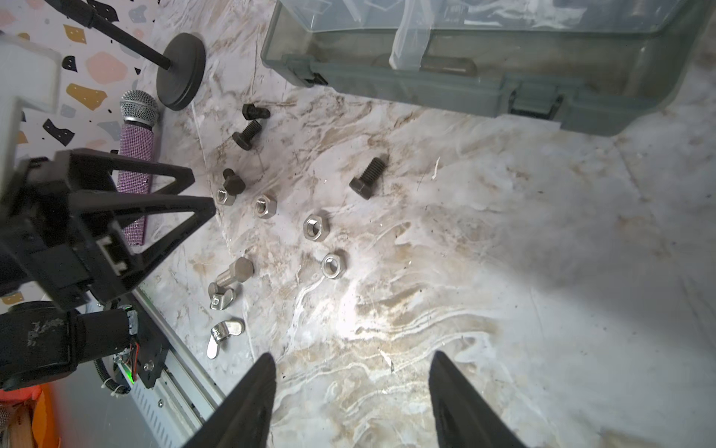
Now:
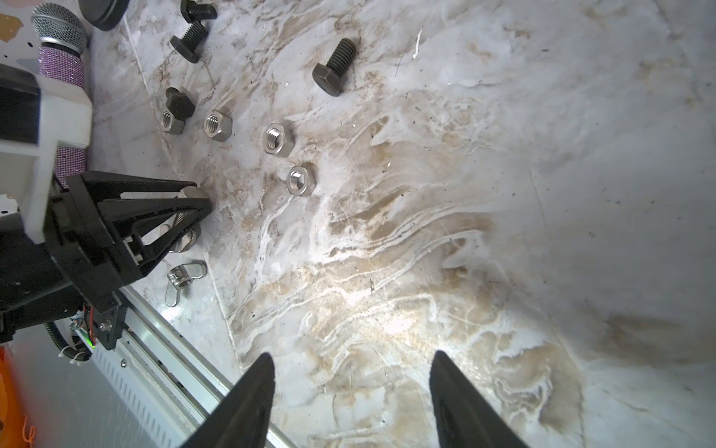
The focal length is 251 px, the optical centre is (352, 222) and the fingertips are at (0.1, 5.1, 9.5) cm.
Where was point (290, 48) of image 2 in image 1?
[330, 153]
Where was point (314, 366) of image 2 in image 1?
[337, 433]
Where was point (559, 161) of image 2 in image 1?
[554, 284]
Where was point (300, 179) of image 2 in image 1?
[333, 264]
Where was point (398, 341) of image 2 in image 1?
[414, 421]
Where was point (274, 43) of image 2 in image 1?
[316, 146]
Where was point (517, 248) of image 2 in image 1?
[519, 354]
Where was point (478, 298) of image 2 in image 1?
[486, 393]
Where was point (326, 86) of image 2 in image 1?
[360, 193]
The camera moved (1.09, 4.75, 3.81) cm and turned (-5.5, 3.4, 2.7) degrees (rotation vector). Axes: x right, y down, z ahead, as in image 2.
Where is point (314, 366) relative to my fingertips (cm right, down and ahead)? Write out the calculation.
In image 1: (337, 433)
Lens distortion: small, but non-square pixels can throw off triangulation
Depth by eye ≈ 20.4 cm
Right of the camera ≈ -3.1 cm
Down from the camera ≈ 10.9 cm
Offset = (right, down, depth) - fingertips = (-3.1, 10.9, 20.4) - (0.1, 5.1, 9.5) = (-3.2, 5.8, 10.9) cm
Is that point where the fingertips would close? no
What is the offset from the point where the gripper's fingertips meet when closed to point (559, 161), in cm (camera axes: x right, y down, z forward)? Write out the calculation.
In image 1: (554, 284)
Lens distortion: small, but non-square pixels can throw off triangulation
Depth by eye ≈ 13.8 cm
Right of the camera ≈ 11.4 cm
Down from the camera ≈ -3.1 cm
Offset = (right, down, depth) - fingertips = (11.4, -3.1, 13.8) - (0.1, 5.1, 9.5) = (11.3, -8.2, 4.3) cm
Is that point where the fingertips would close? no
